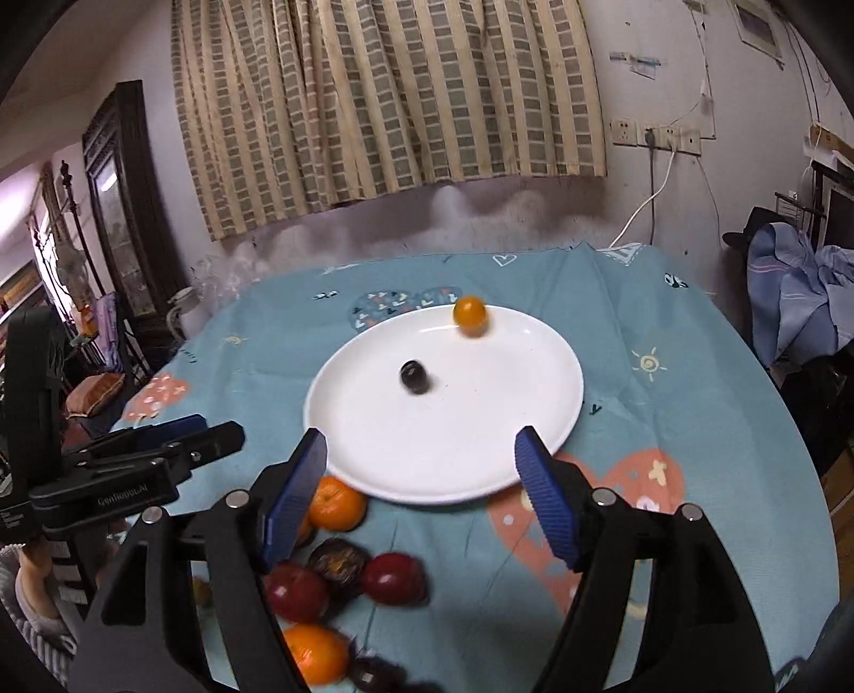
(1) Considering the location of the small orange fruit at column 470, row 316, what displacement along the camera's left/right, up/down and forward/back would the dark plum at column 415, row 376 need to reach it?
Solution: 6.0 cm to the right, then 6.2 cm up, then 4.3 cm forward
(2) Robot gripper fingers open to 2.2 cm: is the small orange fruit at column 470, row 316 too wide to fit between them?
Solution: Yes
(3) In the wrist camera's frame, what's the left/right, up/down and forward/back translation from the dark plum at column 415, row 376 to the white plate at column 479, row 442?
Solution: 5.4 cm to the right, then 5.2 cm down, then 5.1 cm back
